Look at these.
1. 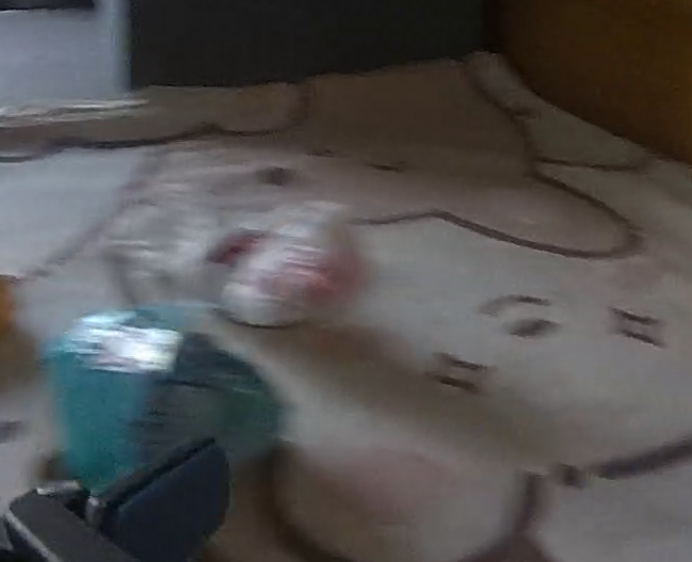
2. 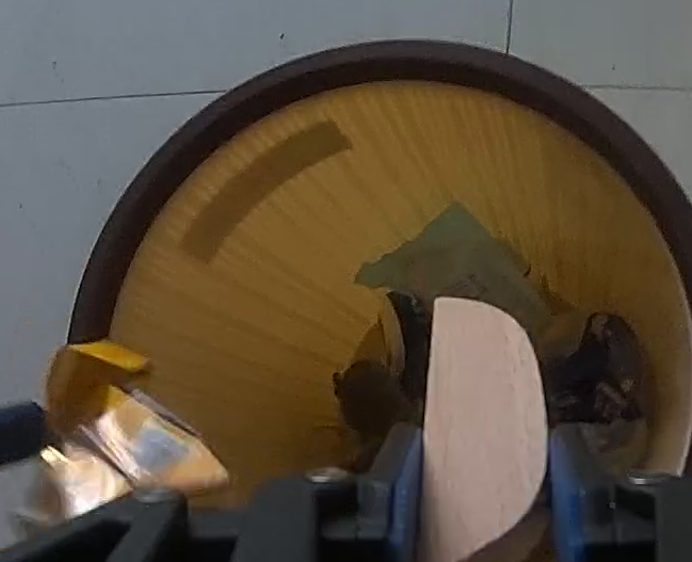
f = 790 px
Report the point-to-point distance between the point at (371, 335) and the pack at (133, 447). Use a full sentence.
Taking depth into account, the point at (371, 335) and the pack at (133, 447) are 287 millimeters apart.
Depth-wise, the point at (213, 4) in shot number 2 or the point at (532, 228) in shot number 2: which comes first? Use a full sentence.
Measured from the camera, the closer of the point at (213, 4) in shot number 2 and the point at (532, 228) in shot number 2 is the point at (532, 228) in shot number 2.
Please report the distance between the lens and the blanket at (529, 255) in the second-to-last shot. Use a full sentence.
The blanket at (529, 255) in the second-to-last shot is at a depth of 469 millimeters.
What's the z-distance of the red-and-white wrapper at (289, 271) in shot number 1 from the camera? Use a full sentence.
As far as I can tell, the red-and-white wrapper at (289, 271) in shot number 1 is 348 millimeters from the camera.
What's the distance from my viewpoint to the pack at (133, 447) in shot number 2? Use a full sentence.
In camera coordinates, the pack at (133, 447) in shot number 2 has a depth of 214 millimeters.
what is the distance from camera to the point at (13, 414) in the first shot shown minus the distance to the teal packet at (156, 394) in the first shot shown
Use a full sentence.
The offset in depth of the point at (13, 414) in the first shot shown relative to the teal packet at (156, 394) in the first shot shown is 63 millimeters.
